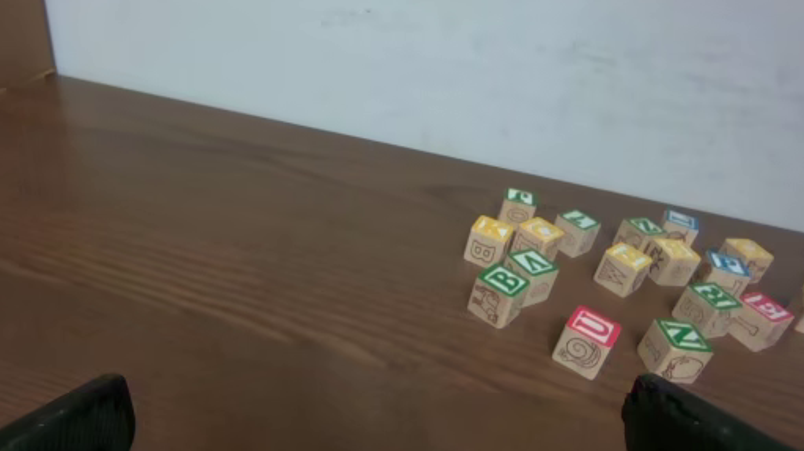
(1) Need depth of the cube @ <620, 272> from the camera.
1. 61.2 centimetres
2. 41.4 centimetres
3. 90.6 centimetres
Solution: 2
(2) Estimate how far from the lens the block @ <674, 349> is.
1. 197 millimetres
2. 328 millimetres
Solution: 2
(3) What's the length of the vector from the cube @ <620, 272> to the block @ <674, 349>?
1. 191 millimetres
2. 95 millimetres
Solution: 2
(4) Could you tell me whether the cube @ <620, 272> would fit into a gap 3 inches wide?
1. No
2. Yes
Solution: 2
